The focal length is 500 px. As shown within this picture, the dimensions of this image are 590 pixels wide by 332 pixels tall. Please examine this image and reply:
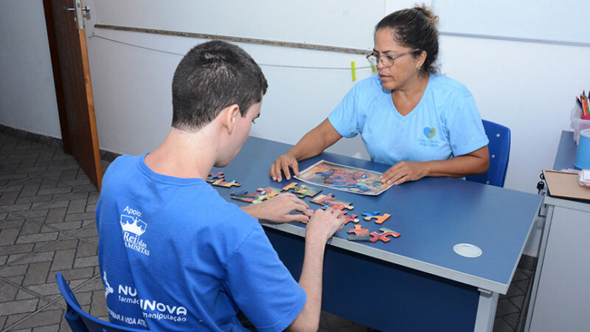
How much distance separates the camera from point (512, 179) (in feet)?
9.95

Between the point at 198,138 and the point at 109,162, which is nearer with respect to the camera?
the point at 198,138

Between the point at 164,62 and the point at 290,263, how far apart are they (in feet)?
8.85

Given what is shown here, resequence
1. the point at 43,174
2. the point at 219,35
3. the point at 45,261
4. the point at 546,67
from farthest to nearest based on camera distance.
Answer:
the point at 43,174, the point at 219,35, the point at 45,261, the point at 546,67

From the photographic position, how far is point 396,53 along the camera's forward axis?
2.24 metres

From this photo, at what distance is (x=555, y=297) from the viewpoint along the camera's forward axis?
2.03 metres

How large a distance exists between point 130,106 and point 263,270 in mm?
3848

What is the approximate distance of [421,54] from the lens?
7.47 ft

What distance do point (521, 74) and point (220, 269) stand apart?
2344mm

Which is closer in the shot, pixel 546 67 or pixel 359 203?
pixel 359 203

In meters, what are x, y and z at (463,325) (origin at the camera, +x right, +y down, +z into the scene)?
(0.57, 0.54, 1.71)

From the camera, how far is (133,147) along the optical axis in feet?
15.6

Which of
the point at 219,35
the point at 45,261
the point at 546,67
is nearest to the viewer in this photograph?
the point at 546,67

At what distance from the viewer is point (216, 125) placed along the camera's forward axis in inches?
48.4

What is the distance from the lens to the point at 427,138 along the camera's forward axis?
234 centimetres

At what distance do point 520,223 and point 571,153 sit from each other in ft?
3.08

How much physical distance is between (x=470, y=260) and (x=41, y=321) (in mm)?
2301

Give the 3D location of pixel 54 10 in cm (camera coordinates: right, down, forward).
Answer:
(-214, -138, 447)

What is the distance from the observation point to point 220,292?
50.3 inches

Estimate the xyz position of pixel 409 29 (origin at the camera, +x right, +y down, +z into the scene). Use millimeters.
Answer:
(505, -602, 2215)

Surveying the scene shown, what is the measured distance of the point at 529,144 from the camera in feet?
9.58

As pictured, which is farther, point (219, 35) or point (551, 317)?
point (219, 35)

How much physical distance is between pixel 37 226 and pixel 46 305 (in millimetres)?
1062
